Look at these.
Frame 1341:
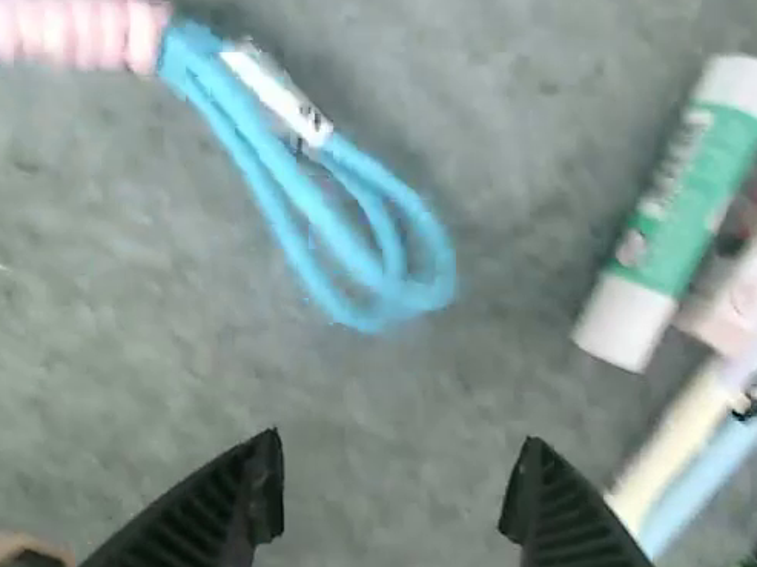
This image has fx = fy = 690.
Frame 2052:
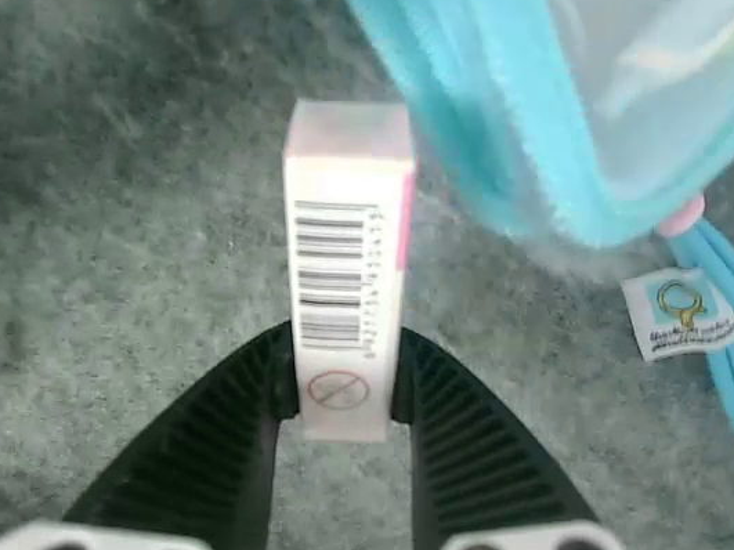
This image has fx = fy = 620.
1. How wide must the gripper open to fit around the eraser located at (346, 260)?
roughly 1.9cm
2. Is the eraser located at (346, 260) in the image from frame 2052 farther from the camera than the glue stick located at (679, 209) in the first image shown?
no
